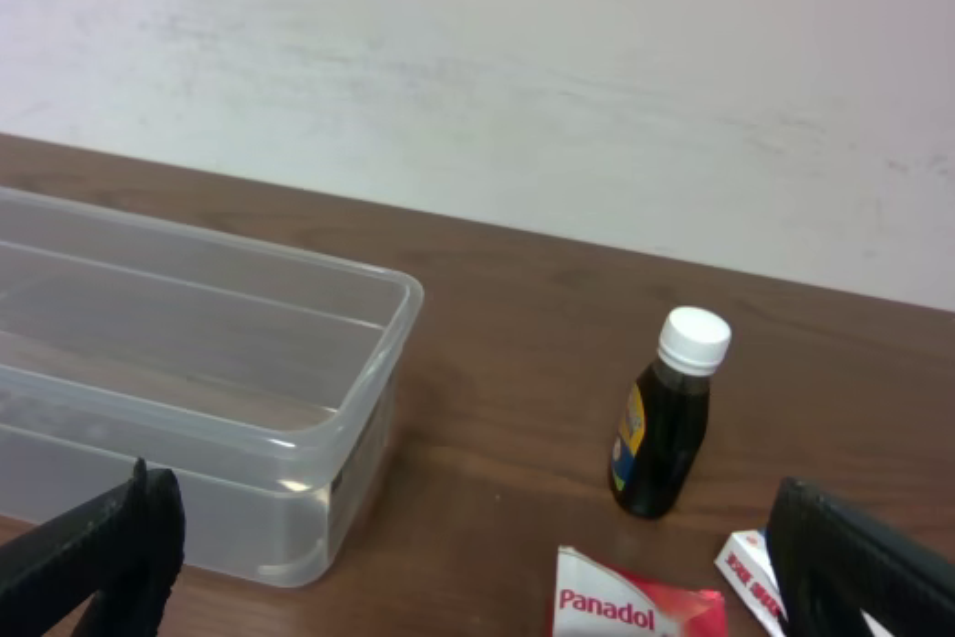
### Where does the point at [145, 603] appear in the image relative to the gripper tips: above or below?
Below

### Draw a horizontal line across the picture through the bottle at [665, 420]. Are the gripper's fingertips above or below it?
Below

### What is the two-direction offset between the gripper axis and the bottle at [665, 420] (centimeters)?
Right by 9.1 centimeters and down by 9.9 centimeters

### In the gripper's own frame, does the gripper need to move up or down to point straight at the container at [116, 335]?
Down

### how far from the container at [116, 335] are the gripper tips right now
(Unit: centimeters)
Around 33.3 centimeters

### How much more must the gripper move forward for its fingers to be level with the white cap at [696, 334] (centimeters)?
Around 16.9 centimeters

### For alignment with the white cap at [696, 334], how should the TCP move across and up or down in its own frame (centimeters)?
Right by 10.0 centimeters and down by 5.3 centimeters

